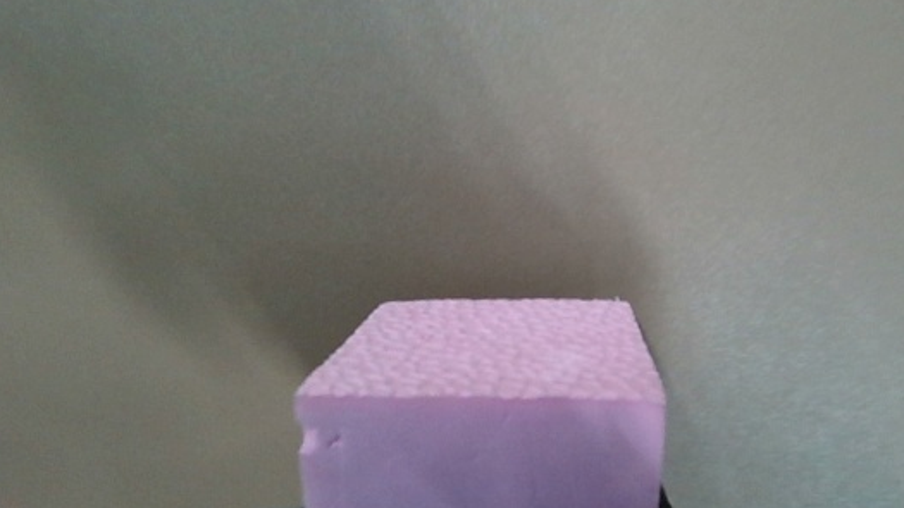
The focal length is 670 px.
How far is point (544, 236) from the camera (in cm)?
17.7
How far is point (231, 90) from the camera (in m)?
0.175
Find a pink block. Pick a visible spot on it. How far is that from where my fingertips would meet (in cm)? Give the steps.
Where the fingertips would meet: at (499, 499), depth ≈ 16.4 cm
Pink block: at (488, 433), depth ≈ 10.9 cm
Ahead = object depth - fingertip depth = 10.9 - 16.4 = -5.5 cm
Right of the fingertips ≈ 0.2 cm
Down from the fingertips ≈ -3.2 cm
Straight-line distance = √(ahead² + right² + down²) = √((-5.5)² + 0.2² + (-3.2)²) = 6.4 cm
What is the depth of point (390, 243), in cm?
18.0
